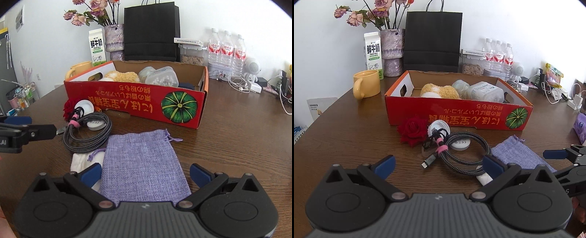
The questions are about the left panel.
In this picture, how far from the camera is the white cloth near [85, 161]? 16.5 cm
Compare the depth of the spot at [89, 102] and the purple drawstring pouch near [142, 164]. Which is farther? The spot at [89, 102]
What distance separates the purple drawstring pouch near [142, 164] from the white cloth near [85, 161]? 7.6 cm
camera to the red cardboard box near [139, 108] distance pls 24.3 cm
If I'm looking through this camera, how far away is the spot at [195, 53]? 45.6 cm
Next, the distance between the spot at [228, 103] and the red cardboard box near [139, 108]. 23.5 cm
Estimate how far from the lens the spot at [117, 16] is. 50.9 cm
